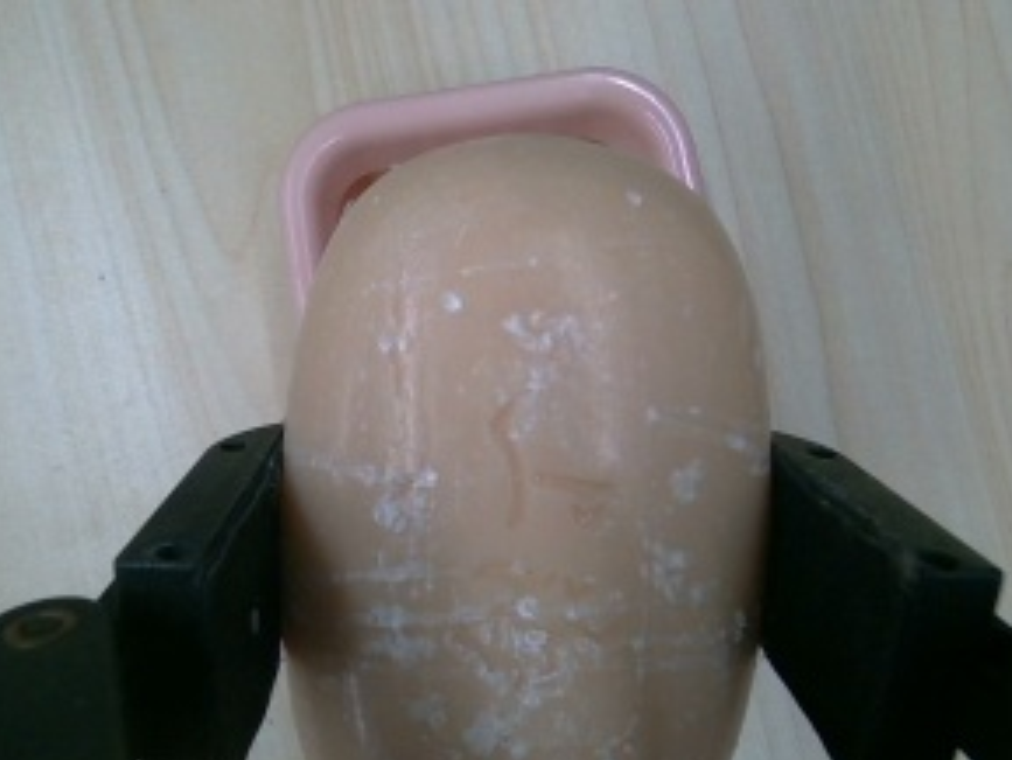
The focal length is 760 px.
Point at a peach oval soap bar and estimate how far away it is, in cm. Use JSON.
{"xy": [527, 492], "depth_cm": 7.0}
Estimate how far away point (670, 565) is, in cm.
7.2
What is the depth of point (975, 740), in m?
0.066
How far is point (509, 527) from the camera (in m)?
0.070
